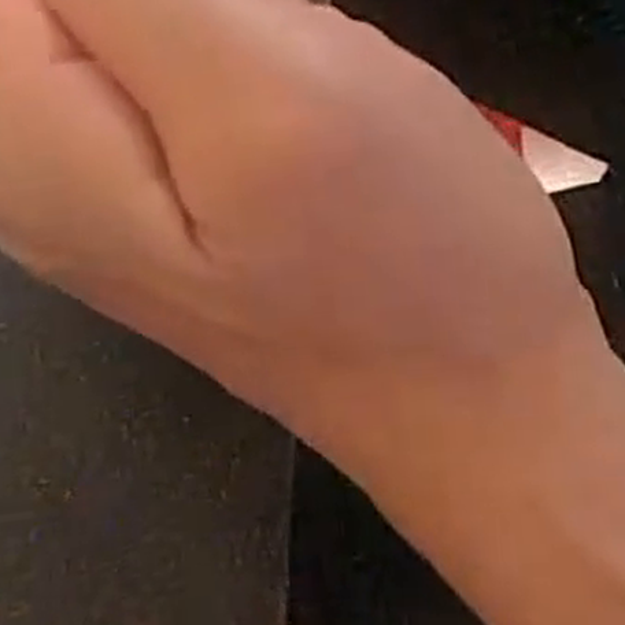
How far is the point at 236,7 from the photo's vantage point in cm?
12.2

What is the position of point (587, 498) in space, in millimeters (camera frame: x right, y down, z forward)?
(35, 24, 152)

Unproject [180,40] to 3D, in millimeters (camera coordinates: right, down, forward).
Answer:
(-15, -30, 118)

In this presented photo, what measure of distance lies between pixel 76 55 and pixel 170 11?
0.014 meters

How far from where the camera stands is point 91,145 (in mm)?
124

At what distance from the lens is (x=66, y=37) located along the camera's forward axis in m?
0.126

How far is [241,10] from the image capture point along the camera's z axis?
4.79 inches

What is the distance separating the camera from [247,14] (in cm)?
12.2

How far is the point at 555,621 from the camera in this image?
0.162m

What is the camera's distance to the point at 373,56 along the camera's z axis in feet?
0.421

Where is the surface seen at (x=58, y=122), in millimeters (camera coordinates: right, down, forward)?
(-30, -22, 126)

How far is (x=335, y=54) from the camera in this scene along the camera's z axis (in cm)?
12.4

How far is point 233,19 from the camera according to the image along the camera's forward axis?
0.395ft
